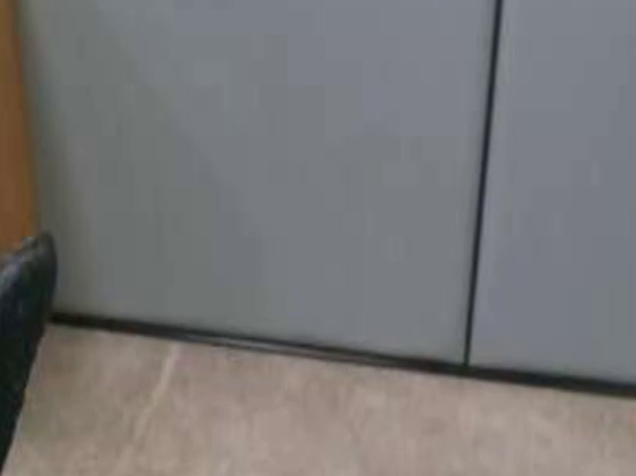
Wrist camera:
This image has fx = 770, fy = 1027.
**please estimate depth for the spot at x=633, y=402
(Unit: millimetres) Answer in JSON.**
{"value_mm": 914}

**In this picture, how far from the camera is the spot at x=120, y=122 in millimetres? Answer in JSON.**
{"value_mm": 901}

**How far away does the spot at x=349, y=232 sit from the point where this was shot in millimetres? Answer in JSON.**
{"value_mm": 903}

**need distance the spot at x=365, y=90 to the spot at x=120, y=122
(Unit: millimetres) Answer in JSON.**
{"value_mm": 289}

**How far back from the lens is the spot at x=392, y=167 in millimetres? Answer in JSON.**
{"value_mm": 864}

